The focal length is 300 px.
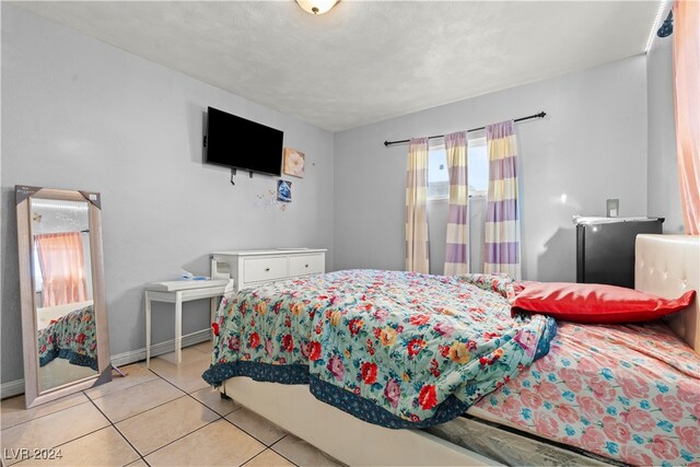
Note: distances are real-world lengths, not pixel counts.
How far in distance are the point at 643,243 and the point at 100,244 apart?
360 centimetres

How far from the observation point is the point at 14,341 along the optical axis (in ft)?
6.62

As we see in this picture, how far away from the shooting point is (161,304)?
9.13ft

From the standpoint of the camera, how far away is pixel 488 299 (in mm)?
1685

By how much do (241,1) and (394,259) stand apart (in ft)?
9.77

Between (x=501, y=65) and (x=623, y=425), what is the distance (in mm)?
2818

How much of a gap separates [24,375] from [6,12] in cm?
238

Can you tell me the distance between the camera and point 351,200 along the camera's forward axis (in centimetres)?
432

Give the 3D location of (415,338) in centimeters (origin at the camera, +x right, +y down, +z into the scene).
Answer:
(25, 40, 116)

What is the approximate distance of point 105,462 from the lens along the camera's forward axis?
4.62 feet

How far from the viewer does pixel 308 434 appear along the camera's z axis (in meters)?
1.47

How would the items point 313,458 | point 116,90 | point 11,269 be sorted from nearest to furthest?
point 313,458
point 11,269
point 116,90

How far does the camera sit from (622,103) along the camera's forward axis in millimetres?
2623

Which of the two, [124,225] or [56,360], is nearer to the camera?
[56,360]

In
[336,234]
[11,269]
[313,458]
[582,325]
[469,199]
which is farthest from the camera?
[336,234]

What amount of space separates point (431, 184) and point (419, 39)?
167 cm

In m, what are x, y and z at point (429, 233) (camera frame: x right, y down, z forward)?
(0.95, 0.00, 3.66)

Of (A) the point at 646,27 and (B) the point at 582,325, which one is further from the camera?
(A) the point at 646,27

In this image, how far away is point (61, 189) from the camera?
221 cm

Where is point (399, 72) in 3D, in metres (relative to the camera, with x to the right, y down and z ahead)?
(0.46, -1.49, 2.82)

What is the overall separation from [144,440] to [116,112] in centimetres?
241

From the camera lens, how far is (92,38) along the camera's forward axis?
2.36 m
